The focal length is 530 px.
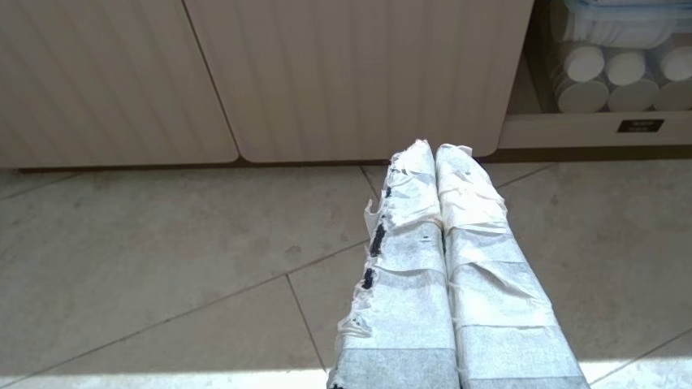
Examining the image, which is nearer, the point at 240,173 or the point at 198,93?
the point at 198,93

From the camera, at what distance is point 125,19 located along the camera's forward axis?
66.7 cm

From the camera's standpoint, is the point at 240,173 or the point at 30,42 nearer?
the point at 30,42

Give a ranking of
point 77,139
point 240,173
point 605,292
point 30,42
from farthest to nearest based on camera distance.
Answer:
point 240,173 → point 77,139 → point 605,292 → point 30,42

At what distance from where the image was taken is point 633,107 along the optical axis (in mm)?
843

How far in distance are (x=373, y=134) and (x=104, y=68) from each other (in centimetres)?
38.9

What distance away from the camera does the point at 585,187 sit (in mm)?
887

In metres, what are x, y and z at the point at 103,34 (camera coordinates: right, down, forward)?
(-0.303, -0.201, 0.688)

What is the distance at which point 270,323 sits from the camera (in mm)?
789

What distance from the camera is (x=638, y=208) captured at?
0.854 metres

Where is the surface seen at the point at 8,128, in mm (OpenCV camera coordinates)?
(-514, -101, 848)

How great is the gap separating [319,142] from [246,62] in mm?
190

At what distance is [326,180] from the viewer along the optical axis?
93.7cm

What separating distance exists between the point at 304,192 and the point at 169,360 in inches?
13.28

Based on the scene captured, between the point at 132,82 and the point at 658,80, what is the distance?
798 mm

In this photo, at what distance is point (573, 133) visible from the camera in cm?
85.6

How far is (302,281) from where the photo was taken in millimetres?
826
